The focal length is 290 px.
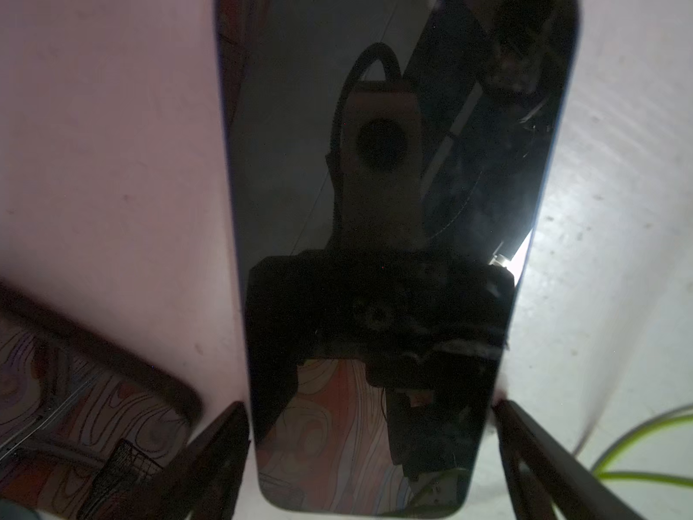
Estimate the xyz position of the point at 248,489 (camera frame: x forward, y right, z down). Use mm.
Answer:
(110, -35, 78)

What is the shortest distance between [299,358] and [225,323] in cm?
2.6

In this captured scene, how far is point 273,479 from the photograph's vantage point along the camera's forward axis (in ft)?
0.314

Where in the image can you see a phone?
[381, 180]

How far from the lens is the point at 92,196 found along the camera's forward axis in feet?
0.265

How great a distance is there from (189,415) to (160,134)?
7.8 centimetres

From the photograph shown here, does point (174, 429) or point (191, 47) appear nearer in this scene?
point (191, 47)

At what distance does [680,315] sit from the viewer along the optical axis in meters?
0.075

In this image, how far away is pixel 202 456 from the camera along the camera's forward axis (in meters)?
0.075

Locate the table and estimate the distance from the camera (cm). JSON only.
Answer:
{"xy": [89, 135], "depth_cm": 7.6}

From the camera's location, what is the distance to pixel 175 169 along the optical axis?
7.6cm

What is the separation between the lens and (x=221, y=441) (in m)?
0.083

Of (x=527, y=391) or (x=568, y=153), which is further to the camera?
(x=527, y=391)

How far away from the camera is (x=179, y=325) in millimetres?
91

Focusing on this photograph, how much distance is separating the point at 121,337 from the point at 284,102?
0.268ft

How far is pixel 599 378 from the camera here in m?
0.084

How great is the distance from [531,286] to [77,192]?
12.3cm

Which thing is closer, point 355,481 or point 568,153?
point 568,153

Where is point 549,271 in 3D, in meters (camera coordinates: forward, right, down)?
(0.075, 0.056, 0.003)
